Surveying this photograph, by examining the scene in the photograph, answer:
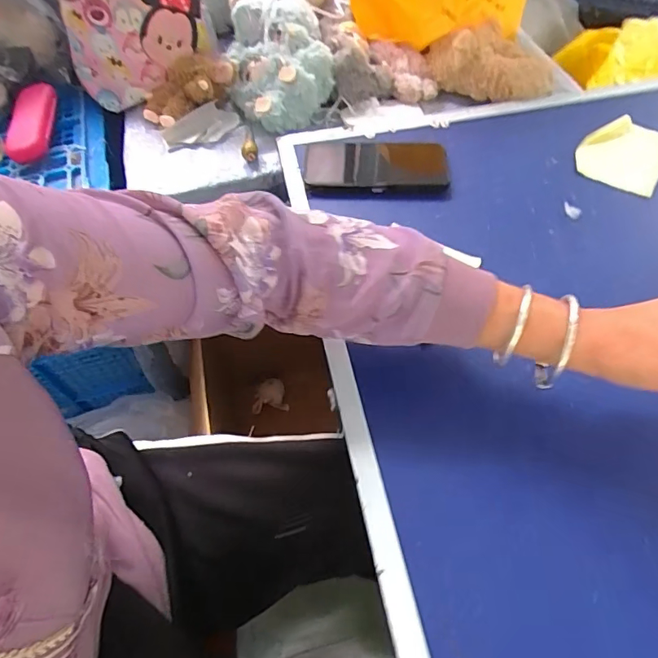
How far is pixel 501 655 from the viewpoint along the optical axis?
308 millimetres

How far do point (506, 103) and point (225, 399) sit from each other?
755mm

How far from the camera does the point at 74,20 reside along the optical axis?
1.907 ft

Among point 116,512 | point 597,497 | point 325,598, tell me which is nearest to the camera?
point 597,497

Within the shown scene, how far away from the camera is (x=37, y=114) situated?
620 mm

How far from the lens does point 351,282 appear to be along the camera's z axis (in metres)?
0.342

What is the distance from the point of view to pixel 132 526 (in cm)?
43.7

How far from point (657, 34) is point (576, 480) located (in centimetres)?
90.2

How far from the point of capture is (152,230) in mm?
274

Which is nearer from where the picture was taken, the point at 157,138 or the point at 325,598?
the point at 157,138

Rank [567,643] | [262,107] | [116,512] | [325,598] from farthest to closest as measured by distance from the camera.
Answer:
1. [325,598]
2. [262,107]
3. [116,512]
4. [567,643]

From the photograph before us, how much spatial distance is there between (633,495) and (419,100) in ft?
1.824

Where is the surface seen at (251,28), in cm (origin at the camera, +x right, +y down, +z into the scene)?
(-11.4, -44.0, 69.6)

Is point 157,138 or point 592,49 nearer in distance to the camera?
point 157,138

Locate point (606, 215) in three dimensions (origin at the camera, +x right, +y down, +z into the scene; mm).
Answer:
(301, -123, 517)

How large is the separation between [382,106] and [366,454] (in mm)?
492

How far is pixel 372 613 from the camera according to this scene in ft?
2.495

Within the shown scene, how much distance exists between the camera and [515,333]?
34.2cm

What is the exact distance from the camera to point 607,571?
335 millimetres

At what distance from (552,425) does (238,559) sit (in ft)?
1.025

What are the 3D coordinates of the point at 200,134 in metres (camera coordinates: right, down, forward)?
(-0.168, -0.254, 0.623)

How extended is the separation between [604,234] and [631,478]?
26.4 centimetres

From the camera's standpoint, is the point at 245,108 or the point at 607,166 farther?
the point at 245,108
